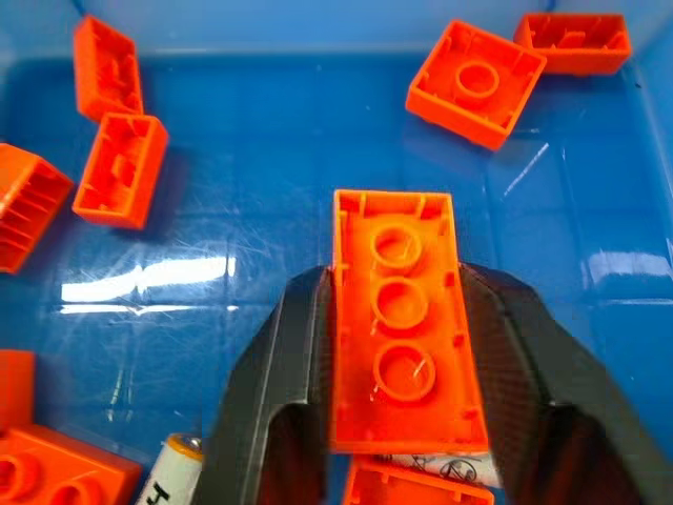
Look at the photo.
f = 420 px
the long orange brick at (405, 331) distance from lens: 10.1 centimetres
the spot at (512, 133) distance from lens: 14.4 centimetres
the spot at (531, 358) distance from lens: 6.5 centimetres
